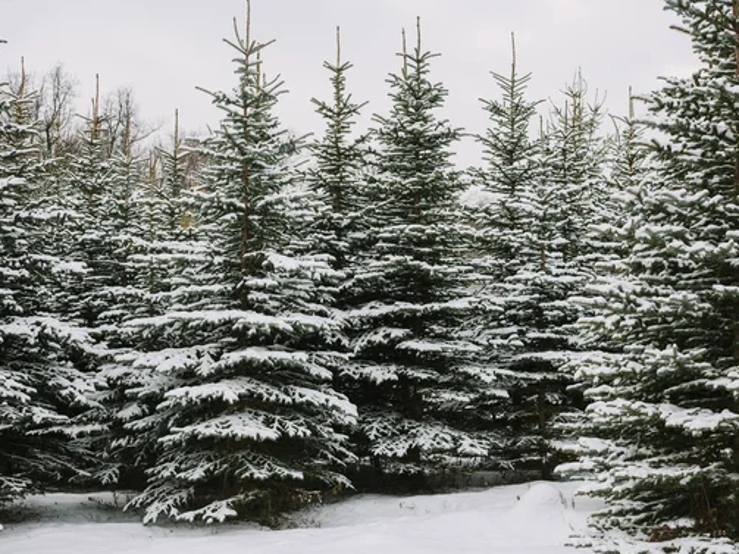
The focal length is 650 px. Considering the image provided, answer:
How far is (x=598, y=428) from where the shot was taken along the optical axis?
24.7 feet

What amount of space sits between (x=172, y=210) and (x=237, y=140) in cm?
598

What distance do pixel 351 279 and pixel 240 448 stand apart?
4304mm

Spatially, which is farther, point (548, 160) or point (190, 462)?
point (548, 160)

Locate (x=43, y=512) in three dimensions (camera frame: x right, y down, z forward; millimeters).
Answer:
(-6280, 4532, 12782)

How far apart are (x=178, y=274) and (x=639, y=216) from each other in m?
8.65

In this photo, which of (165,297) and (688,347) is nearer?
(688,347)

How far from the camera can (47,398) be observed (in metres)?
12.4

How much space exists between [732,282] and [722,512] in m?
2.50

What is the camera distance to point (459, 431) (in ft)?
45.0

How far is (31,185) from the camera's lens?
13.4 meters

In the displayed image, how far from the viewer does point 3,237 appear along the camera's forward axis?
11415 millimetres

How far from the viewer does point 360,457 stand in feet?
47.3

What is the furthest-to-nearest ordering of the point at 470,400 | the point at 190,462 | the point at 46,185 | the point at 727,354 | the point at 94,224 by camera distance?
the point at 46,185
the point at 94,224
the point at 470,400
the point at 190,462
the point at 727,354

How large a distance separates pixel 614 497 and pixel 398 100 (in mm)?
10569

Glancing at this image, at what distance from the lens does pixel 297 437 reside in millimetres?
11862

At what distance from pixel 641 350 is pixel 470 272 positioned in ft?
26.0

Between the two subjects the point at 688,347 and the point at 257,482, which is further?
the point at 257,482

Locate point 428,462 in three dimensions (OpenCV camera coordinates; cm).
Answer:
(133, 419, 1466)

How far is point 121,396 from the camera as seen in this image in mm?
14664

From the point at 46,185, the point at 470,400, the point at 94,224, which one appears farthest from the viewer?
the point at 46,185

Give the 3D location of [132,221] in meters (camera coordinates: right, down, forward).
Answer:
(-6.32, -1.50, 17.64)

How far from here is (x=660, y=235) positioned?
642 cm
